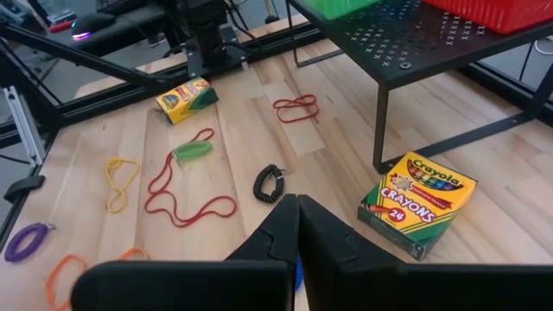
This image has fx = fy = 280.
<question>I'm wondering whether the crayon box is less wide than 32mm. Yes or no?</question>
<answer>No.</answer>
